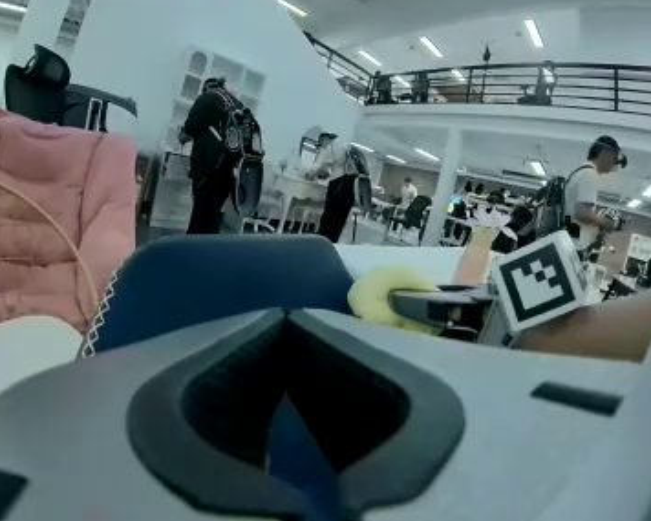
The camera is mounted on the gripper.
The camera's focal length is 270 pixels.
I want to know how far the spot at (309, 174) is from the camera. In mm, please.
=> 3796 mm
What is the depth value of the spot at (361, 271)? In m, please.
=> 0.558 m
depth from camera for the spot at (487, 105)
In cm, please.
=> 418.9 cm
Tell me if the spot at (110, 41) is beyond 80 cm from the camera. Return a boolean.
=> True
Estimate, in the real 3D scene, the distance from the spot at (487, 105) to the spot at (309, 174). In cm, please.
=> 359.2 cm
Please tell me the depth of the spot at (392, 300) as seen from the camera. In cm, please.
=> 33.3 cm
